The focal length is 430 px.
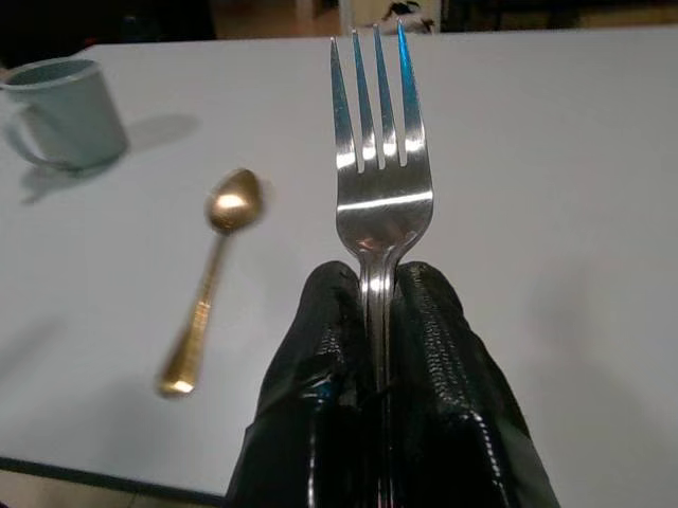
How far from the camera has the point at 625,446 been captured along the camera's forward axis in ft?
0.577

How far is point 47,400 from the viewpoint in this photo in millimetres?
220

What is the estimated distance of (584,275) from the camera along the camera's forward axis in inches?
9.72

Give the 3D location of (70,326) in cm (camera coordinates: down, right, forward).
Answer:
(4.4, -15.7, 25.4)

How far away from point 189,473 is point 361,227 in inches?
5.68

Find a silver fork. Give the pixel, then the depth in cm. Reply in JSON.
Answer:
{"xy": [376, 159], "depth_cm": 12.0}

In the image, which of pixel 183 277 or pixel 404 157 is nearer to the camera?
pixel 404 157

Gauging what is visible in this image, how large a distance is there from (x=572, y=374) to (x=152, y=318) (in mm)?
225

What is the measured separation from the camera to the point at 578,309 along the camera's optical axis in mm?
230

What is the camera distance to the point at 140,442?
198mm

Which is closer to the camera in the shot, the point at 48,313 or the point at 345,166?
the point at 345,166

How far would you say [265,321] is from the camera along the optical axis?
0.243 metres

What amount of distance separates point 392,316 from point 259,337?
164mm

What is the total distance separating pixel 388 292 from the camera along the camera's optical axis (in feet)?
0.310

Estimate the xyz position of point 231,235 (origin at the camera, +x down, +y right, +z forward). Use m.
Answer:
(-0.011, -0.074, 0.303)

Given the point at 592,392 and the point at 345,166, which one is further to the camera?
the point at 592,392

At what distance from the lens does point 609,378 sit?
0.199 metres

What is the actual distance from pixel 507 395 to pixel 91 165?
42.6 cm
